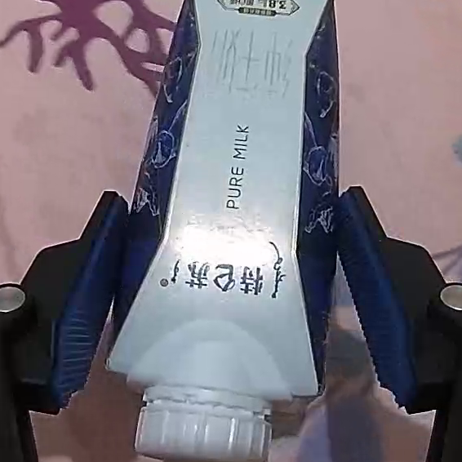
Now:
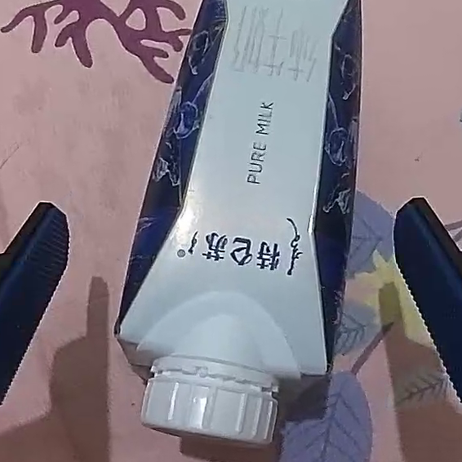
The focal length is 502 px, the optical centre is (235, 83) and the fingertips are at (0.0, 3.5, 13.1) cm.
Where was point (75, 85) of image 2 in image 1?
[77, 110]
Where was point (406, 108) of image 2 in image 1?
[403, 139]
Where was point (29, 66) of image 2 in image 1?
[27, 87]
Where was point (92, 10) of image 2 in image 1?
[91, 28]
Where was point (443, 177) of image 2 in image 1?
[437, 205]
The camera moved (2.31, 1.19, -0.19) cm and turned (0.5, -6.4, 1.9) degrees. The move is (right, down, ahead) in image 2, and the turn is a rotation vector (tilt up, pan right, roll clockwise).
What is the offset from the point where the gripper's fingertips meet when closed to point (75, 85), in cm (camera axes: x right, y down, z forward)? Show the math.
In image 1: (77, 110)
Lens distortion: small
Without the rotation = (77, 110) rotated by (-0.5, 6.4, -1.9) degrees = (138, 118)
Disparity in x = 138 − 75 = 63 px
Pixels from centre = 138 − 235 = -97 px
Depth = (focal length × move right − pixels from centre × move ahead) / disparity = (502 × 2.31 − (-97) × (-0.19)) / 63 = (1159.62 − 18.43) / 63 = 1141.19 / 63 = 18.1 cm
Right of the camera ≈ -6.0 cm
Down from the camera ≈ 0.1 cm
From the fingertips = (right, down, depth) − fingertips = (-6.0, 0.1, 18.1) − (0.0, 3.5, 13.1) = (-6.0, -3.4, 5.0) cm
Would closing now pinch that exact spot? no
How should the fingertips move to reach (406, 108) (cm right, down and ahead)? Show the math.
In image 1: (403, 139)
Lens distortion: small
Without the rotation = (403, 139) rotated by (-0.5, 6.4, -1.9) degrees = (470, 139)
Disparity in x = 470 − 406 = 64 px
Pixels from centre = 470 − 235 = 235 px
Depth = (focal length × move right − pixels from centre × move ahead) / disparity = (502 × 2.31 − 235 × (-0.19)) / 64 = (1159.62 − (-44.65)) / 64 = 1204.27 / 64 = 18.8 cm
Right of the camera ≈ 6.7 cm
Down from the camera ≈ 1.0 cm
From the fingertips = (right, down, depth) − fingertips = (6.7, 1.0, 18.8) − (0.0, 3.5, 13.1) = (6.7, -2.5, 5.7) cm
Would closing now pinch that exact spot? no
